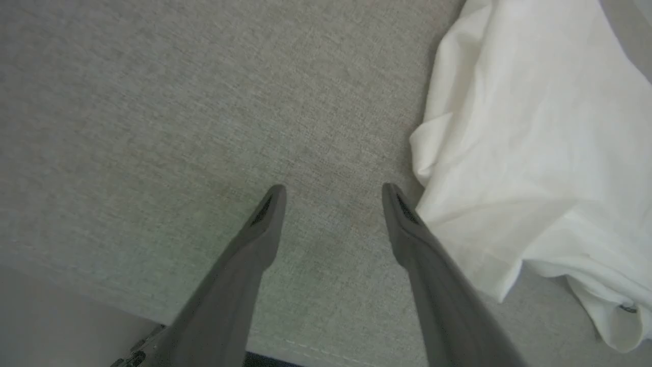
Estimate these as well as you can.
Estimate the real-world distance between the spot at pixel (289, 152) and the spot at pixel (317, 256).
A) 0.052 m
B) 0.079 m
A) 0.052 m
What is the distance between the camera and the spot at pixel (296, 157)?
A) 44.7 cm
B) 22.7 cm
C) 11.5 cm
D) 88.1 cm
C) 11.5 cm
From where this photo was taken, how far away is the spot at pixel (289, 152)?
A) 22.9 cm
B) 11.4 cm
B) 11.4 cm
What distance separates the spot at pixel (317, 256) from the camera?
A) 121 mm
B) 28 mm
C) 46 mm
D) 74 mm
A) 121 mm
